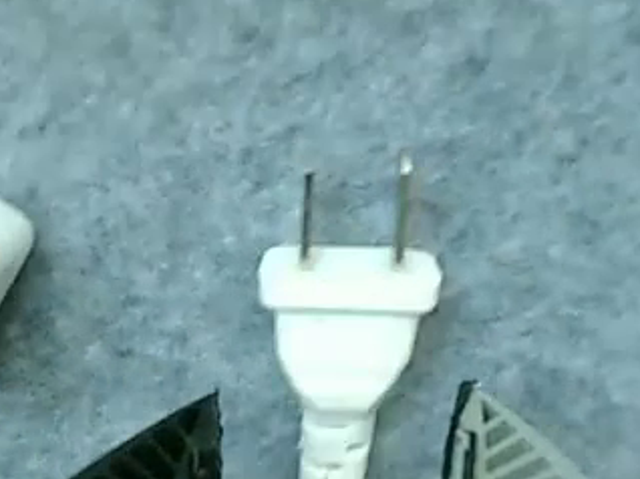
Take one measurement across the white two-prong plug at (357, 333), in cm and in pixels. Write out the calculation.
True size ≈ 2.0 cm
Edge pixels: (277, 350), (419, 321)
Apparent size = √((419 - 277)² + (350 - 321)²) = 145 px
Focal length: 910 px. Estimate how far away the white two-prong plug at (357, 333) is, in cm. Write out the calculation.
Depth = focal length · true size / apparent size = 910 · 2.0 / 145 = 12.6 cm
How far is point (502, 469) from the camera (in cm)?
10.9
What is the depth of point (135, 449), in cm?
11.7
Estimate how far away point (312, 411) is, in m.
0.13
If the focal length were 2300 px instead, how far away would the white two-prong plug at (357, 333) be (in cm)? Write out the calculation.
Depth = focal length · true size / apparent size = 2300 · 2.0 / 145 = 31.7 cm
